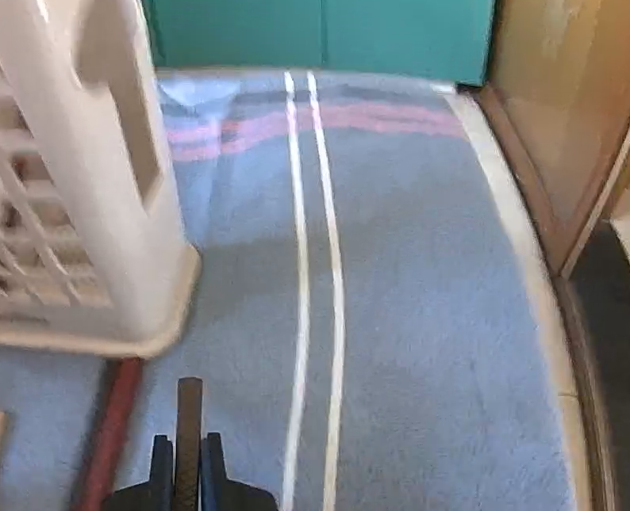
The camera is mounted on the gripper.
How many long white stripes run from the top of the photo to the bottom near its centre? There are two long white stripes.
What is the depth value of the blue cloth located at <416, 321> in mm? Roughly 186 mm
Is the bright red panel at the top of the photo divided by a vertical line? The panel at the top is green rather than red, and a vertical line does divide it.
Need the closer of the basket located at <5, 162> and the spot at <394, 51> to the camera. The basket located at <5, 162>
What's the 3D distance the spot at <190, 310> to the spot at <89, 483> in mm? Roughly 81 mm
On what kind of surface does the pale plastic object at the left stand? A blue striped fabric covering
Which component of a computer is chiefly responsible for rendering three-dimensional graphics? The graphics processing unit
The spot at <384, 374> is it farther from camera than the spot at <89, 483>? Yes
